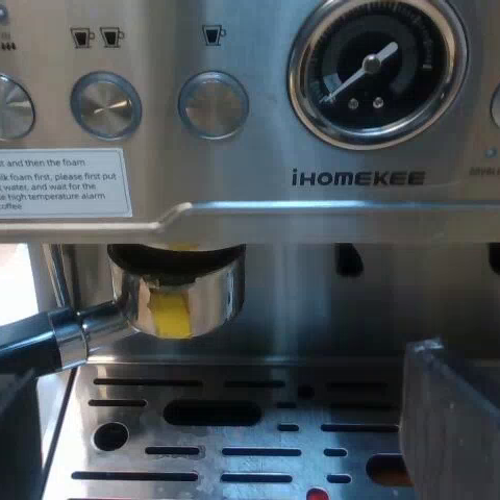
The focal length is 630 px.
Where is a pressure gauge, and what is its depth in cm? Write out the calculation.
Location: (377, 70)
Edges: (289, 74), (464, 74)
Size in pixels = 464 - 289 = 175 px
Physical size ~ 4.7 cm
Distance from the camera = focal length * physical size / size in pixels = 630 * 4.7 / 175 = 16.9 cm
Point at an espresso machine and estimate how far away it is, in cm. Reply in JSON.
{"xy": [261, 195], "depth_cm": 19.8}
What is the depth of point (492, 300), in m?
0.360
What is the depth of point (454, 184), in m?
0.193
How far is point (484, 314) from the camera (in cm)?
36.6
